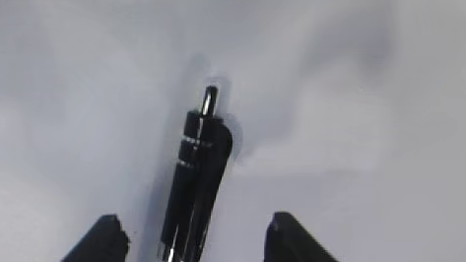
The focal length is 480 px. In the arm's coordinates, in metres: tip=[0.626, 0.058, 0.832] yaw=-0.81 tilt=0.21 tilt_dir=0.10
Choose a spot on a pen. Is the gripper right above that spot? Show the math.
Pen: pixel (187, 234)
Where the gripper would land: (177, 179)
Gap right in the image ≈ 0.003 m
Gap up in the image ≈ -0.018 m
Image right, in the arm's axes = (cos(yaw), sin(yaw)) = (cos(-0.81), sin(-0.81)) = (0.689, -0.724)
Image up, in the arm's axes = (-sin(yaw), cos(yaw)) = (0.724, 0.689)
Move = gap right · image right + gap up · image up = 0.003 · (0.689, -0.724) + (-0.018) · (0.724, 0.689) = (-0.011, -0.015) m
Target = tip + move = (0.626, 0.058) + (-0.011, -0.015) = (0.615, 0.043) m
Distance to move = √((-0.011)² + (-0.015)²) = 0.019 m
Lined up (within 0.02 m)? 0.019 < 0.02, so yes
